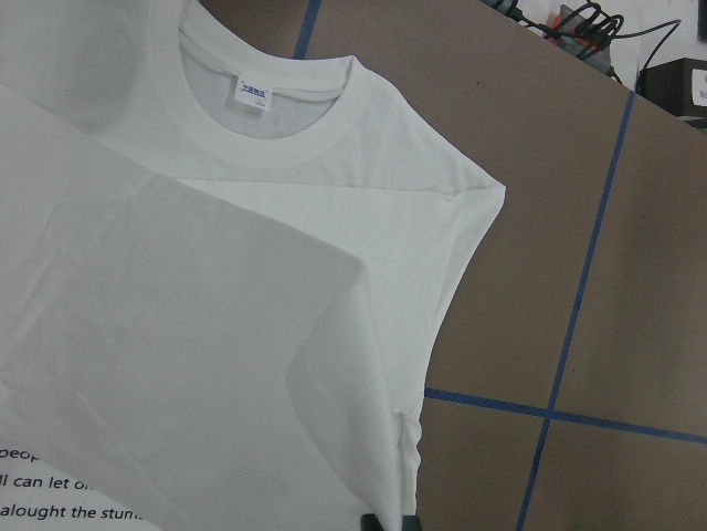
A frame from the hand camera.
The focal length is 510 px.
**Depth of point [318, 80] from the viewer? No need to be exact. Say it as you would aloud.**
Forty-six centimetres.

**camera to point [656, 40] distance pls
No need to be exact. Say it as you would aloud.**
Seventy-eight centimetres.

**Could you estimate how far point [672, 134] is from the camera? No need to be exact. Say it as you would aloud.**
Sixty-five centimetres.

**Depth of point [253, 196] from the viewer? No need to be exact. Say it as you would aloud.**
Forty-four centimetres.

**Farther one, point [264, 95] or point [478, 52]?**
Point [478, 52].

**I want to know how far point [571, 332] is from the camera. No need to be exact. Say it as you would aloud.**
Sixty-one centimetres.

